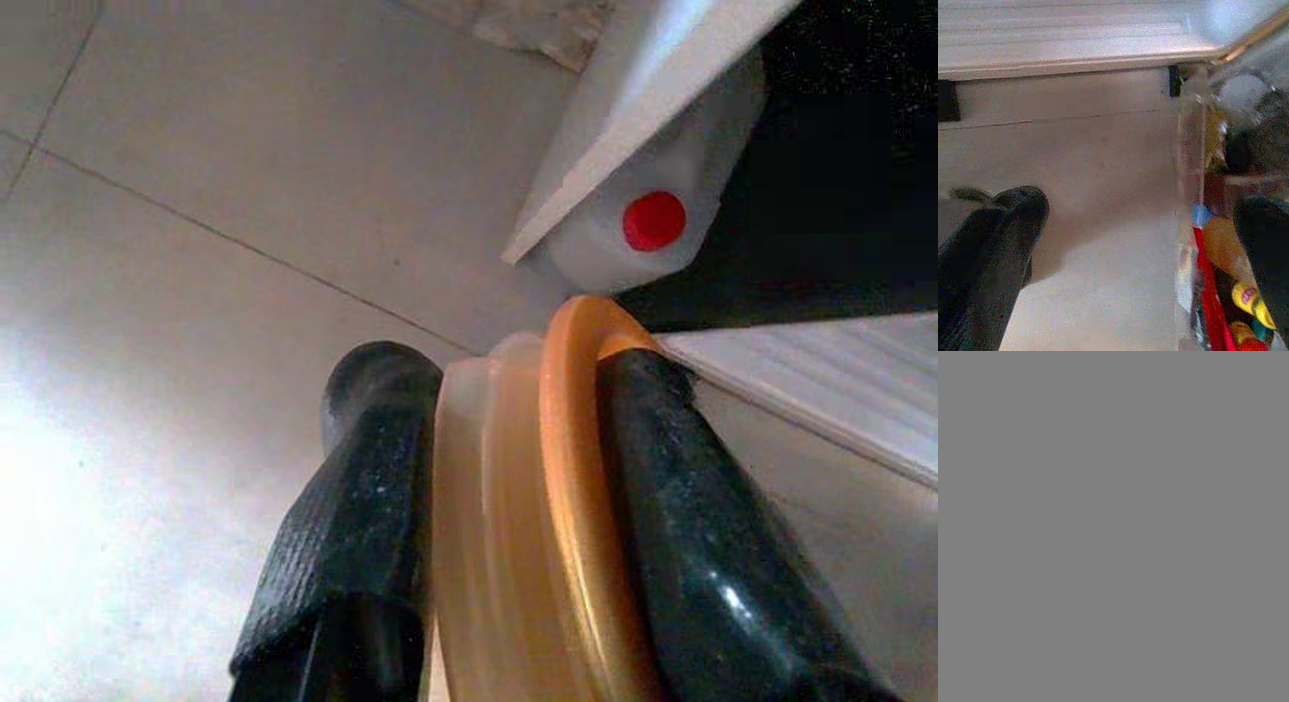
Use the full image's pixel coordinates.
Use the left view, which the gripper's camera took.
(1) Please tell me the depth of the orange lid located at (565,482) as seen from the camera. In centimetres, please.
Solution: It's 6.9cm away.
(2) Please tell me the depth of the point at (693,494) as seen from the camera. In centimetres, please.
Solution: It's 6.1cm away.
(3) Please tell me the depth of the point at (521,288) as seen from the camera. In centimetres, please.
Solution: It's 67.3cm away.
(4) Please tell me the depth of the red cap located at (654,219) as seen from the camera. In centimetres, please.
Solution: It's 44.3cm away.
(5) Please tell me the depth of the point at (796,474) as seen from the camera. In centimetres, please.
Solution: It's 71.9cm away.
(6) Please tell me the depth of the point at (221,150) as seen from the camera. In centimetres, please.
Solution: It's 64.1cm away.
